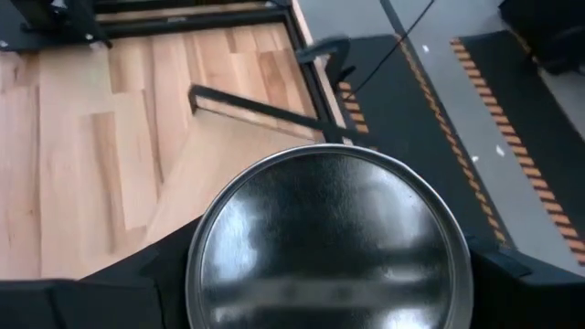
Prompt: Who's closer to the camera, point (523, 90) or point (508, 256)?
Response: point (508, 256)

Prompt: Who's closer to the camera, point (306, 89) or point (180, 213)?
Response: point (180, 213)

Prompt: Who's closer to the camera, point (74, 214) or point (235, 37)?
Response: point (74, 214)

